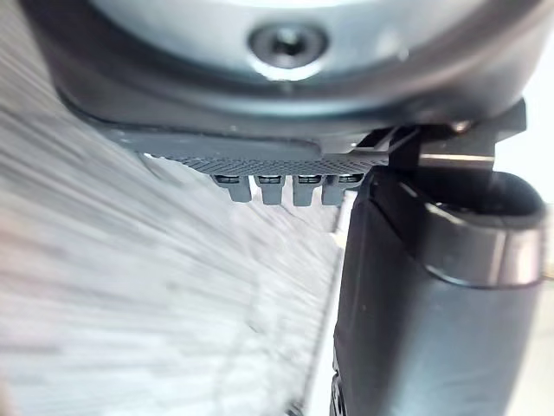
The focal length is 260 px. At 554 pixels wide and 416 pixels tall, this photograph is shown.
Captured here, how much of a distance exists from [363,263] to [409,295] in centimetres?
1.7

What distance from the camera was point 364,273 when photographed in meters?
0.07

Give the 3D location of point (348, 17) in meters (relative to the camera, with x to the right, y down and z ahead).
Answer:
(0.009, -0.032, 0.040)

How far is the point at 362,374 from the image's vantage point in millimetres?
69

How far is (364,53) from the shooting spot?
43mm

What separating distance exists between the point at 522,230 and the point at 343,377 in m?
0.07

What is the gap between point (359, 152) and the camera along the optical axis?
0.07m

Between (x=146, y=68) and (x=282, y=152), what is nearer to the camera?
(x=146, y=68)

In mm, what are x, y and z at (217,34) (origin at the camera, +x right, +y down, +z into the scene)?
(-11, -30, 40)

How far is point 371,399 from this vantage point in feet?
0.21

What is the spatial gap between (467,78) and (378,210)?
2.9cm

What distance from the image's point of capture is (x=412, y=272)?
49 millimetres

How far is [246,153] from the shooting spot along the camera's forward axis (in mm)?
69

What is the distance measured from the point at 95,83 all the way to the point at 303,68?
3.8 centimetres

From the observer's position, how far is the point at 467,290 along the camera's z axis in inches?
1.85

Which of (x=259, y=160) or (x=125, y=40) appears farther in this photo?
(x=259, y=160)

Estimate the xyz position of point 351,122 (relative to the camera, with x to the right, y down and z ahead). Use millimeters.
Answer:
(12, -20, 51)

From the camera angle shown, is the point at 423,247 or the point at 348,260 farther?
the point at 348,260

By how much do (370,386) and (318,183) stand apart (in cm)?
8.5

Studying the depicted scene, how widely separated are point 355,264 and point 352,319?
16 millimetres

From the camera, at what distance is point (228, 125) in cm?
5.3
